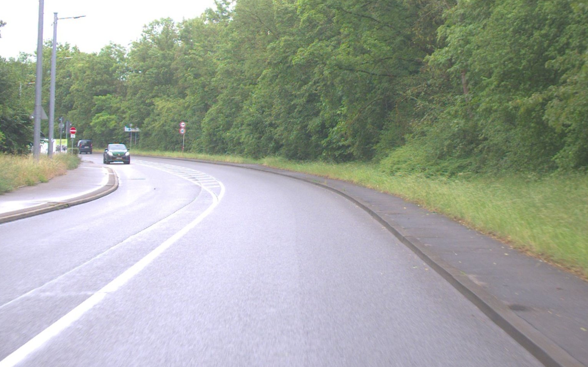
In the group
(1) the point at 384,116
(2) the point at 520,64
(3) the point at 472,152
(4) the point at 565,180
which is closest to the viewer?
(4) the point at 565,180

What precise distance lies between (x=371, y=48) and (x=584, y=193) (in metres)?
42.0

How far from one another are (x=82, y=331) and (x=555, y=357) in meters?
3.96

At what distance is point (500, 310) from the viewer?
38.3ft

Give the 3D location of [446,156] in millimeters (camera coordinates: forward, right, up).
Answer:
(45853, 5304, 918)

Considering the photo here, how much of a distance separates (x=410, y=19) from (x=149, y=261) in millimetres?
43356

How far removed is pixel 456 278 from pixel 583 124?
16.8 meters

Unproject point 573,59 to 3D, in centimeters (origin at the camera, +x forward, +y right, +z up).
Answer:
(3210, 681, 300)

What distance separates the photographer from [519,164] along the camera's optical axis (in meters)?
35.6

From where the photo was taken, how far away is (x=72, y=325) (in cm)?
1123

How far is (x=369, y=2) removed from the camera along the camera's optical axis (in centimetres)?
6183

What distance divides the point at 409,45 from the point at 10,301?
54.2 meters

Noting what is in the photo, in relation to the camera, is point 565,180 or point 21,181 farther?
point 21,181

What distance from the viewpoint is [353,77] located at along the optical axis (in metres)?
67.5

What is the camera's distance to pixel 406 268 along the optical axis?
16486 millimetres

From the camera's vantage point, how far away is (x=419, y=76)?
57.0 metres

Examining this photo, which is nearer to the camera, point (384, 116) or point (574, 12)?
point (574, 12)

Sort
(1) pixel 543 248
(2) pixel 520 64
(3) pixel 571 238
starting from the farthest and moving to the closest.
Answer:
(2) pixel 520 64, (1) pixel 543 248, (3) pixel 571 238

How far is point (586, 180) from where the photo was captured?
1186 inches

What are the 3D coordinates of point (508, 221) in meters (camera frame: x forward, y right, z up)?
(20.59, 3.34, -0.59)

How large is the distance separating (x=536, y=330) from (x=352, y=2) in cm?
4884

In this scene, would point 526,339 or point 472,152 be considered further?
point 472,152

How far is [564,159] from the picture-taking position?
32.1 metres
